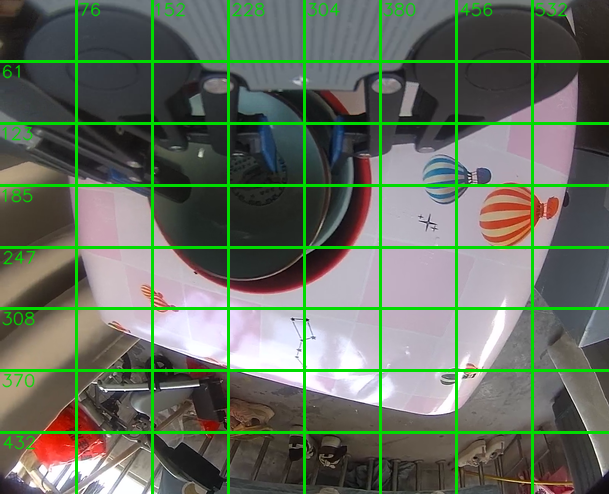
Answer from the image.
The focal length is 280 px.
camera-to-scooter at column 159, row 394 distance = 681mm
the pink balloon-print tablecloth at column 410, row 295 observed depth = 259mm
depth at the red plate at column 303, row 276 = 170mm
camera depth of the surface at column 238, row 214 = 177mm
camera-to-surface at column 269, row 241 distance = 162mm
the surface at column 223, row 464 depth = 1068mm
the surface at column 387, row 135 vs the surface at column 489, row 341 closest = the surface at column 387, row 135
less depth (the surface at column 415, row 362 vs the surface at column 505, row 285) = the surface at column 505, row 285
